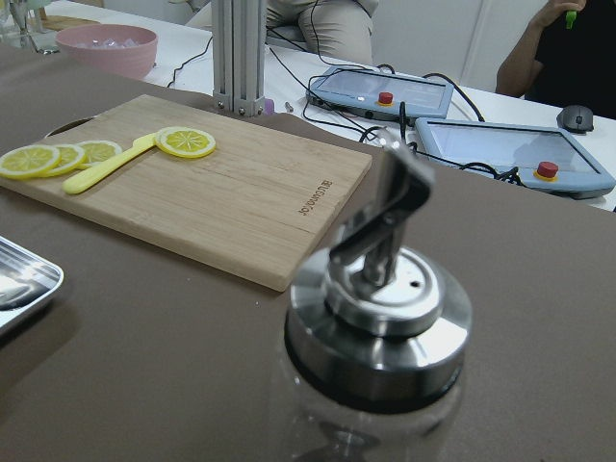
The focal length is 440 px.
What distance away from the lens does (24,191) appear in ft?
1.367

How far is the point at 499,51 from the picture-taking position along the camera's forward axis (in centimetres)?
215.0

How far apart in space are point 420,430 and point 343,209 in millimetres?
344

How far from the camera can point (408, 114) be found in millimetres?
878

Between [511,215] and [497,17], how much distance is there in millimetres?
1987

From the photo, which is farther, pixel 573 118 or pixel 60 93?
pixel 573 118

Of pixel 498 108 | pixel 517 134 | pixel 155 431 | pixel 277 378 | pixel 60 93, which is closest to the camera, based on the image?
pixel 277 378

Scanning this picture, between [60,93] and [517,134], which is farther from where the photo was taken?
[517,134]

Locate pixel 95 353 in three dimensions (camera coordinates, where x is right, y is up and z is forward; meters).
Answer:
(-0.140, -0.082, 0.292)

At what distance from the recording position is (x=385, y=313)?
0.110 metres

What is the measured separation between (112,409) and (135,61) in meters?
0.791

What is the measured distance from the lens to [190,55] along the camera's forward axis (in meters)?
1.160

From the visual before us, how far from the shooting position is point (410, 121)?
2.897ft

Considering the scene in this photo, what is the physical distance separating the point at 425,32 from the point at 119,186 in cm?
216.7

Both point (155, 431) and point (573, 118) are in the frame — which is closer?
point (155, 431)

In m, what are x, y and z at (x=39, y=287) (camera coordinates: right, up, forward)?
(-0.186, -0.040, 0.306)

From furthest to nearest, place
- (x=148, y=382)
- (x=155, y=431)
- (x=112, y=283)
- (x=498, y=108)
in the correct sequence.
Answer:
(x=498, y=108), (x=112, y=283), (x=148, y=382), (x=155, y=431)

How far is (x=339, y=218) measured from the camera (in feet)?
1.442

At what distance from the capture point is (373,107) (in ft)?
2.921

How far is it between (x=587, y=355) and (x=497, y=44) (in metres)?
2.174

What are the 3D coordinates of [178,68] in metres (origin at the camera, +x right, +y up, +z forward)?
(-0.313, 0.385, 1.065)

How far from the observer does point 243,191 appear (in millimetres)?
434

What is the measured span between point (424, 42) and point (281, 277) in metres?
2.228
